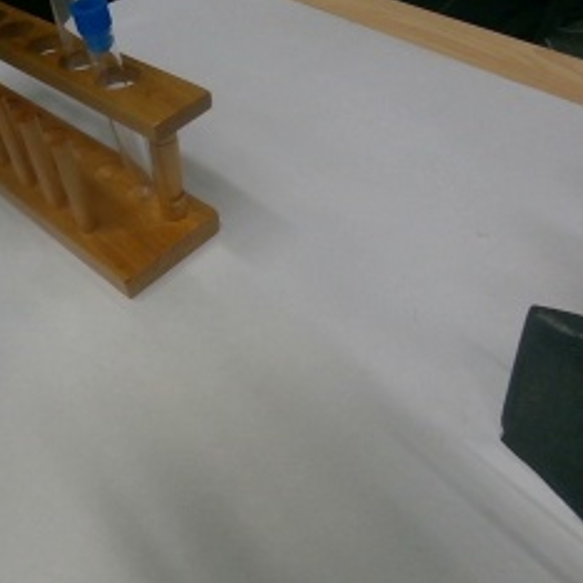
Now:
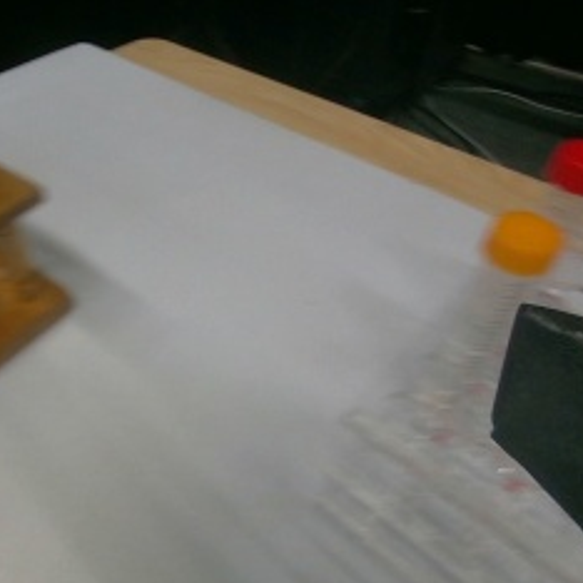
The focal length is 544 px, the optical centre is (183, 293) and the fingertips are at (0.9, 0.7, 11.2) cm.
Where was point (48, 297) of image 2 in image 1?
[198, 216]
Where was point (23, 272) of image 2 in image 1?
[177, 188]
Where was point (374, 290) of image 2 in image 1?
[552, 223]
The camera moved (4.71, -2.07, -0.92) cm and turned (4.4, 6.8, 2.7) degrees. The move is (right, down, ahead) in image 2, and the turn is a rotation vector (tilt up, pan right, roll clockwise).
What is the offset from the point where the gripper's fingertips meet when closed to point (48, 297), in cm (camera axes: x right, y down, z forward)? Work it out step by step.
Match in image 1: (198, 216)
Lens distortion: small
Corrected for the turn = (198, 216) rotated by (-4.4, -6.8, -2.7) degrees = (131, 259)
Shift in x = 131 - 48 = 83 px
Pixels from centre = 131 - 183 = -52 px
Depth = (focal length * move right - pixels from centre * move ahead) / shift = (544 * 4.71 - (-52) * (-0.92)) / 83 = (2562.24 - 47.84) / 83 = 2514.4 / 83 = 30.3 cm
Right of the camera = (x - centre x) * depth / focal length = (48 - 183) * 30.3 / 544 = -7.5 cm
Down from the camera = (y - centre y) * depth / focal length = (297 - 293) * 30.3 / 544 = 0.2 cm
From the fingertips = (right, down, depth) - fingertips = (-7.5, 0.2, 30.3) - (0.9, 0.7, 11.2) = (-8.4, -0.5, 19.1) cm
Would the fingertips close on that exact spot? no
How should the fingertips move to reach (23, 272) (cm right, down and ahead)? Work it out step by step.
Match in image 1: (177, 188)
Lens distortion: small
Corrected for the turn = (177, 188) rotated by (-4.4, -6.8, -2.7) degrees = (109, 232)
Shift in x = 109 - 23 = 86 px
Pixels from centre = 109 - 183 = -74 px
Depth = (focal length * move right - pixels from centre * move ahead) / shift = (544 * 4.71 - (-74) * (-0.92)) / 86 = (2562.24 - 68.08) / 86 = 2494.16 / 86 = 29.0 cm
Right of the camera = (x - centre x) * depth / focal length = (23 - 183) * 29.0 / 544 = -8.5 cm
Down from the camera = (y - centre y) * depth / focal length = (272 - 293) * 29.0 / 544 = -1.1 cm
From the fingertips = (right, down, depth) - fingertips = (-8.5, -1.1, 29.0) - (0.9, 0.7, 11.2) = (-9.4, -1.8, 17.8) cm
Would the fingertips close on that exact spot? no
